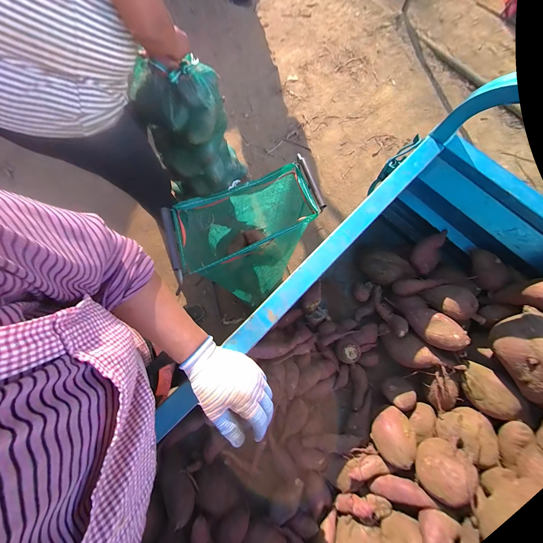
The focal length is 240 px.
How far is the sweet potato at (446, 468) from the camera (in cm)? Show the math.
Endpoints: (447, 440), (447, 506)
Physical span ≈ 12.2 cm
Span in the image = 506 − 440 = 66 px
Distance from the camera = focal length × physical span / span in the image = 240 × 12.2 / 66 = 44.4 cm
